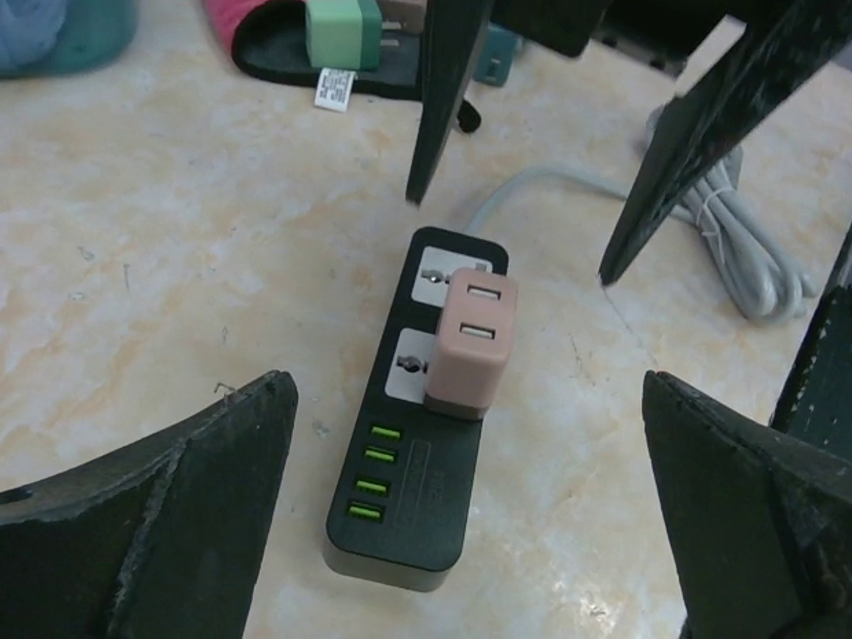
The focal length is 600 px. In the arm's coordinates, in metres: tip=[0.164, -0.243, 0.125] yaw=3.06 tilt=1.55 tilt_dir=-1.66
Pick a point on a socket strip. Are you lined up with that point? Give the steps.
Socket strip: pixel (395, 525)
Spot straight below the gripper: (426, 506)
Error right in the image ≈ -0.010 m
Error up in the image ≈ -0.007 m
Image right, in the arm's axes = (cos(yaw), sin(yaw)) = (cos(3.06), sin(3.06)) = (-0.997, 0.082)
Image up, in the arm's axes = (-sin(yaw), cos(yaw)) = (-0.082, -0.997)
Move = error right · image right + error up · image up = -0.010 · (-0.997, 0.082) + (-0.007) · (-0.082, -0.997) = (0.011, 0.006) m
Goal = tip + move = (0.164, -0.243) + (0.011, 0.006) = (0.175, -0.237) m
Distance to move = √(0.011² + 0.006²) = 0.013 m
Lined up (within 0.02 m)? 0.013 < 0.02, so yes
